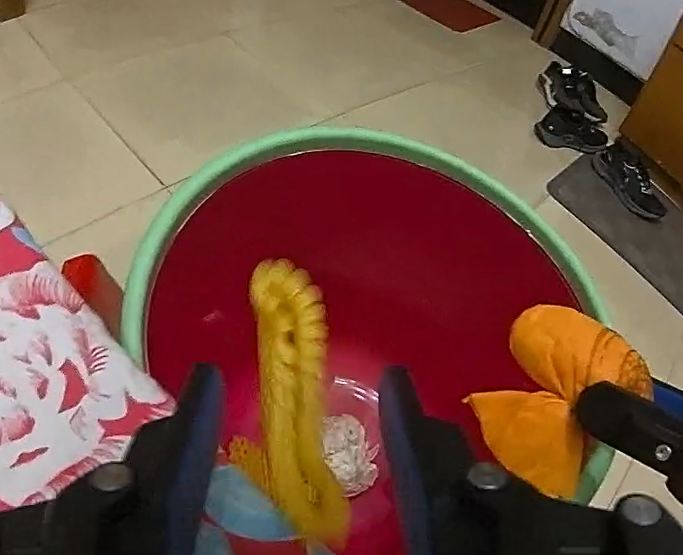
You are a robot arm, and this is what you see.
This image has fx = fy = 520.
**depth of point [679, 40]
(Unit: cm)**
~119.9 cm.

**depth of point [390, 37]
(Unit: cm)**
~165.4 cm.

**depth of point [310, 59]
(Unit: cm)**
~142.8 cm.

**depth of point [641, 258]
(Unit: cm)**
~118.7 cm.

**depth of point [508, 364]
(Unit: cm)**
~34.0 cm.

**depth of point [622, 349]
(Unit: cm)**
~16.9 cm.

